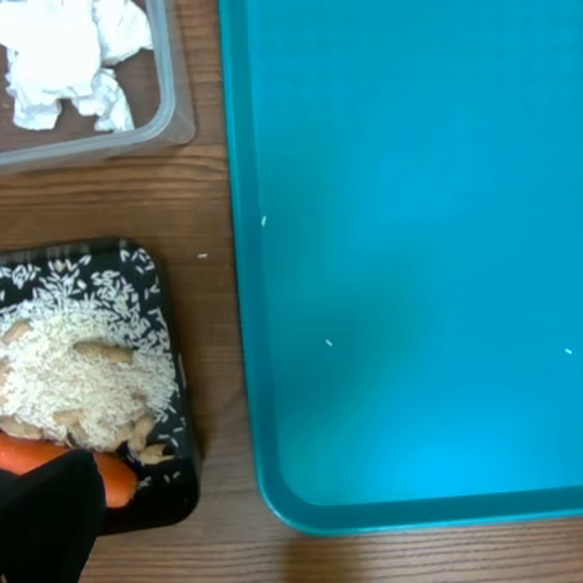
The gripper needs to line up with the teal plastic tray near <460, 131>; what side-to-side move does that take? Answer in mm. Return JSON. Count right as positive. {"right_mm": 71}
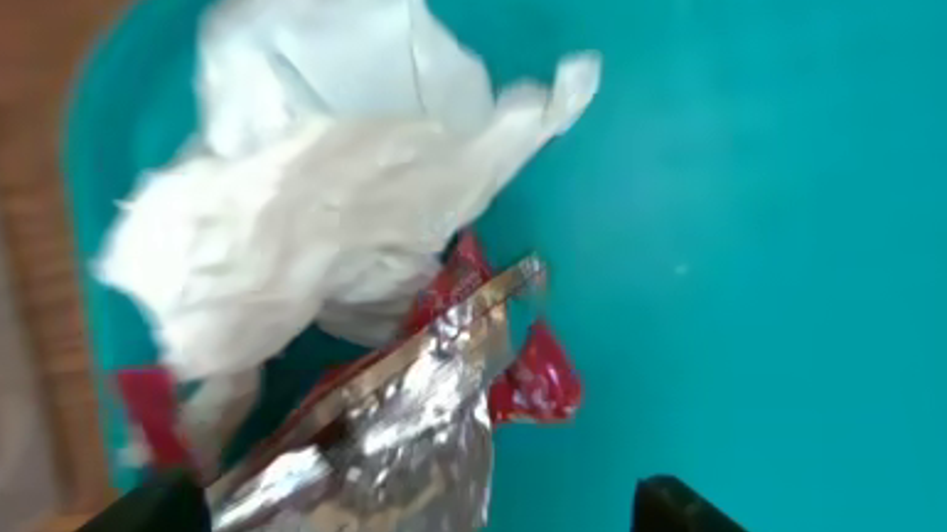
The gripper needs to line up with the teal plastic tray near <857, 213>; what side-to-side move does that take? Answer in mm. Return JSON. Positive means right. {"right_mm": 115}
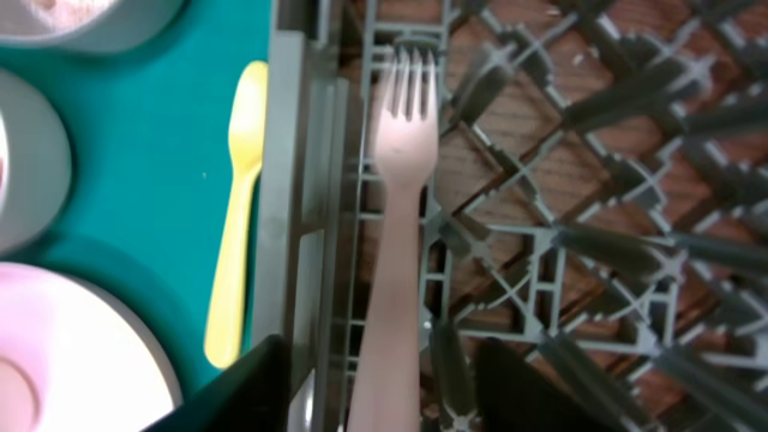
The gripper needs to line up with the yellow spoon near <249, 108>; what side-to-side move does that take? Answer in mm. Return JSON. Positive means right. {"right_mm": -68}
